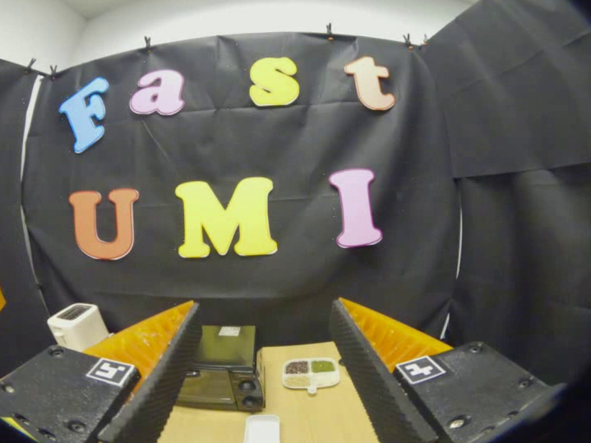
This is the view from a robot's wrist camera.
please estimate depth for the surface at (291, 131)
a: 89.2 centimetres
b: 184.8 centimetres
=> a
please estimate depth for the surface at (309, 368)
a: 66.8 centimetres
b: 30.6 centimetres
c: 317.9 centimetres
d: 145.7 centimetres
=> a
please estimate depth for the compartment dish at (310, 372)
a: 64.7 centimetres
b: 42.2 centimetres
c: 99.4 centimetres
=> a
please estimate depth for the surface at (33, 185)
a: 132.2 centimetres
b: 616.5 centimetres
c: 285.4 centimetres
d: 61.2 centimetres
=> d
